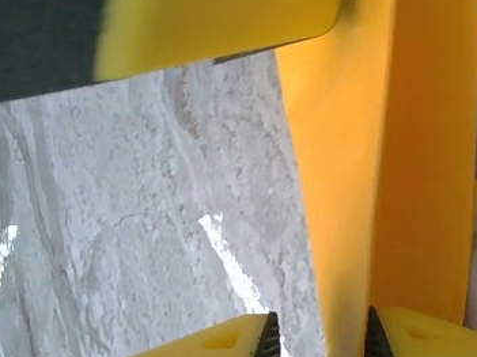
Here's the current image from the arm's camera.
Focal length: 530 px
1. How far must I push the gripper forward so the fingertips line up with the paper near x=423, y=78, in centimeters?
2.1 cm
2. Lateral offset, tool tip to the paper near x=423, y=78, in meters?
Right by 0.018 m
